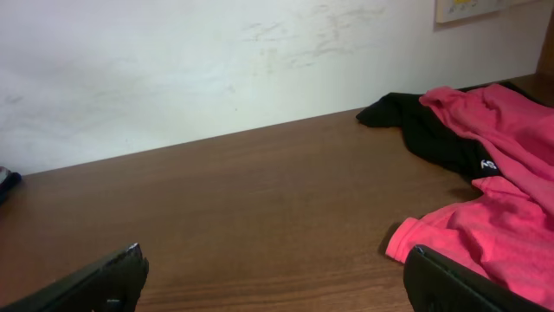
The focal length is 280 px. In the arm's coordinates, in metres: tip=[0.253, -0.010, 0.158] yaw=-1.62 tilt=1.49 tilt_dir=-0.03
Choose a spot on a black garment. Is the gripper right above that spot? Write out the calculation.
Black garment: pixel (434, 142)
Spot straight below the gripper: below the image
Error right in the image ≈ 0.207 m
Error up in the image ≈ 0.311 m
Image right, in the arm's axes = (cos(yaw), sin(yaw)) = (cos(-1.62), sin(-1.62)) = (-0.049, -0.999)
Image up, in the arm's axes = (-sin(yaw), cos(yaw)) = (0.999, -0.049)
Move = error right × image right + error up × image up = 0.207 × (-0.049, -0.999) + 0.311 × (0.999, -0.049) = (0.301, -0.222) m
Goal = tip + move = (0.253, -0.010) + (0.301, -0.222) = (0.554, -0.232) m
Length of the move = √(0.301² + (-0.222)²) = 0.374 m
Lined up (within 0.02 m)? 0.374 ≥ 0.02, so no
